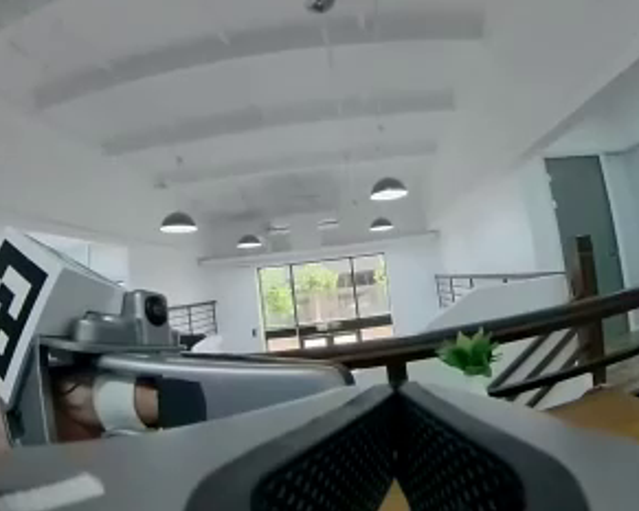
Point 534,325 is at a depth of 0.9m.
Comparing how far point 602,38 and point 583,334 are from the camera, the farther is point 583,334.
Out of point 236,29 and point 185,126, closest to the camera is point 236,29.
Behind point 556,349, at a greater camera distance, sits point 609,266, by 1.0m.
